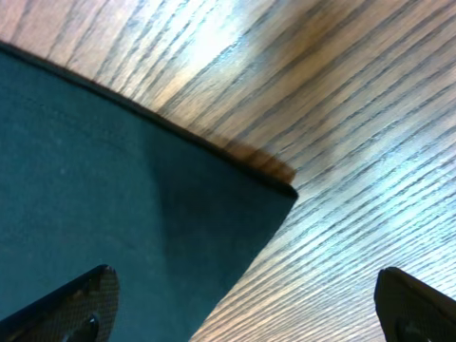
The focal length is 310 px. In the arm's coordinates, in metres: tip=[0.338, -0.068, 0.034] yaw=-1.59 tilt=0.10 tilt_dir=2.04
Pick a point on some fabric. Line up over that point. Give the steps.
Fabric: pixel (85, 188)
Spot straight below the gripper: (255, 206)
Error right in the image ≈ -0.078 m
Error up in the image ≈ 0.003 m
Image right, in the arm's axes = (cos(yaw), sin(yaw)) = (cos(-1.59), sin(-1.59)) = (-0.019, -1.000)
Image up, in the arm's axes = (-sin(yaw), cos(yaw)) = (1.000, -0.019)
Move = error right × image right + error up × image up = -0.078 × (-0.019, -1.000) + 0.003 × (1.000, -0.019) = (0.004, 0.078) m
Target = tip + move = (0.338, -0.068) + (0.004, 0.078) = (0.342, 0.010) m
Distance to move = √(0.004² + 0.078²) = 0.078 m
Lined up before moving (within 0.02 m)? 0.078 ≥ 0.02, so no
